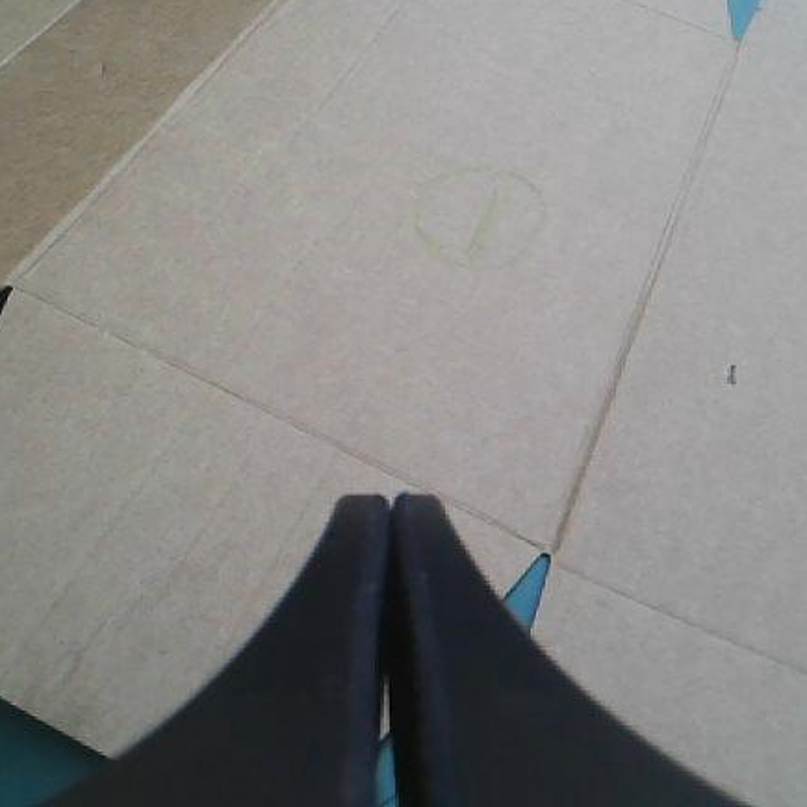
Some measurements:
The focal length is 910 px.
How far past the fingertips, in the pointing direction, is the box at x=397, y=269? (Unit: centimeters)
20.9
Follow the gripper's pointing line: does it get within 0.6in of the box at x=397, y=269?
no
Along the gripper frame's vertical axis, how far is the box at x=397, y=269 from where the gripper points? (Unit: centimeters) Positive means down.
2.6
